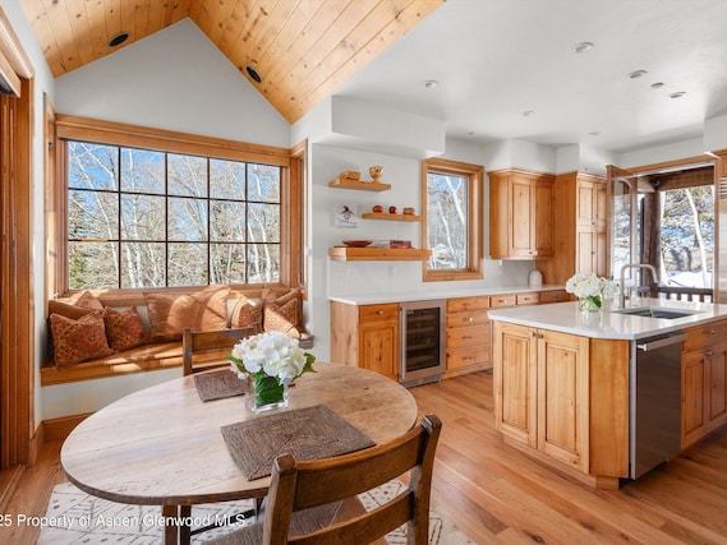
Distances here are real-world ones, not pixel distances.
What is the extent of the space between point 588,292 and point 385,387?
5.77ft

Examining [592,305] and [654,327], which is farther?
[592,305]

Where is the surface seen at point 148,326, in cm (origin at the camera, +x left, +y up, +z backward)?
(186, -47, -359)

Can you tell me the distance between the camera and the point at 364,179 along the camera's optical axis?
424cm

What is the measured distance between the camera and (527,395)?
2.54m

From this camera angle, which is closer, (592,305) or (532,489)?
(532,489)

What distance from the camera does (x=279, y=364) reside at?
1.34 meters

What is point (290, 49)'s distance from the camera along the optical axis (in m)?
3.34

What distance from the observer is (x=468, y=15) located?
8.11 ft

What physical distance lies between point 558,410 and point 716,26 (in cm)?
264

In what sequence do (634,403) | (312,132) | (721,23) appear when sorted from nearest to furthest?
(634,403)
(721,23)
(312,132)

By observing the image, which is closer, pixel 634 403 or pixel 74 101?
pixel 634 403

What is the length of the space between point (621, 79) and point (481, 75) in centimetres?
119

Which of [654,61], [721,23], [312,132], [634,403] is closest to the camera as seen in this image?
[634,403]

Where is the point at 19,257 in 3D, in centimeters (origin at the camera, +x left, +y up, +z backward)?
(204, 9, -248)

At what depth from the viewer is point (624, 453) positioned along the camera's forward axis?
7.00 feet

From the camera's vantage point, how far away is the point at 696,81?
3343 millimetres

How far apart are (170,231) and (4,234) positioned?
1360 mm

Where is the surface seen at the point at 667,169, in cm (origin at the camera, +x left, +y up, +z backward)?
(-384, 131, -502)

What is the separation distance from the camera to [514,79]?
335 cm

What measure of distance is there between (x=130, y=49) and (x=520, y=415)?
4.21 metres

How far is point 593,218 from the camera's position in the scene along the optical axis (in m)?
5.42

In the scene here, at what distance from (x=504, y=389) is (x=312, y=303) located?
197 cm
